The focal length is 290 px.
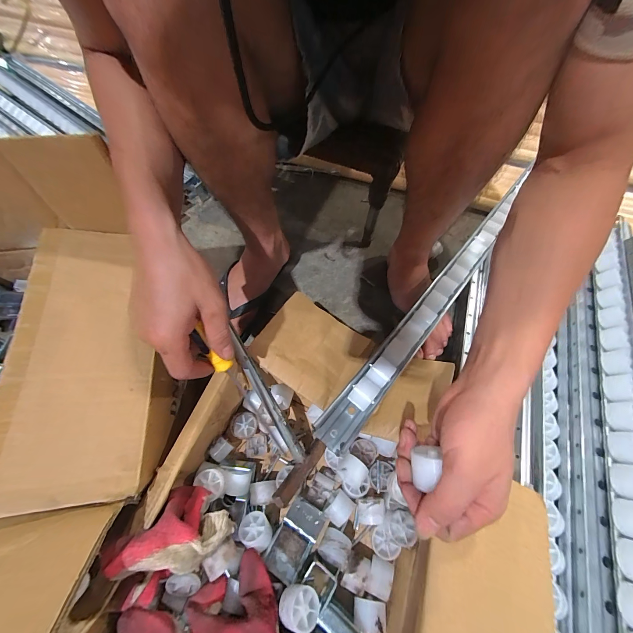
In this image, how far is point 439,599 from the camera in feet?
0.781

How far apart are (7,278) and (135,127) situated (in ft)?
1.141

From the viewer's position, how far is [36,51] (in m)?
1.103

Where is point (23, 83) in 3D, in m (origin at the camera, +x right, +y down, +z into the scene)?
(-0.853, -0.677, 0.833)

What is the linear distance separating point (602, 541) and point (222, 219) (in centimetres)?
76.7

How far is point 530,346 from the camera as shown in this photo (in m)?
0.232

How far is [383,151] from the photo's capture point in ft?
1.470

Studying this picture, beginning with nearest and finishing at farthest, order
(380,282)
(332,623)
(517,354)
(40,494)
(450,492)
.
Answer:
1. (450,492)
2. (517,354)
3. (40,494)
4. (332,623)
5. (380,282)

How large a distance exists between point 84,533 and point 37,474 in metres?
0.075

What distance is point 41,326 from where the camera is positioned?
0.315m

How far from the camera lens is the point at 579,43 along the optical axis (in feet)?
0.615

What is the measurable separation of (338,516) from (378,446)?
3.97 inches

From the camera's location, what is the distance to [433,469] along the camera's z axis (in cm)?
22.4

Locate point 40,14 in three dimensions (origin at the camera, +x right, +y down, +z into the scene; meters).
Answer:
(-1.038, -1.139, 1.079)

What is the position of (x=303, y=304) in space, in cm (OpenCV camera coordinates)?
(-2.0, -1.9, 43.1)

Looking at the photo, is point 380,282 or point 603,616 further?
point 380,282

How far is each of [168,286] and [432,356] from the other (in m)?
0.394

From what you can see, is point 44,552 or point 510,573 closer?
point 44,552

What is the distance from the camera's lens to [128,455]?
0.935 feet

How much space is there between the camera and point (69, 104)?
2.806ft

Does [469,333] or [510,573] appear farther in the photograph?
[469,333]

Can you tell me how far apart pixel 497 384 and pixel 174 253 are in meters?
0.279

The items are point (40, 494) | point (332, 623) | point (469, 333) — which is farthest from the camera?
point (469, 333)
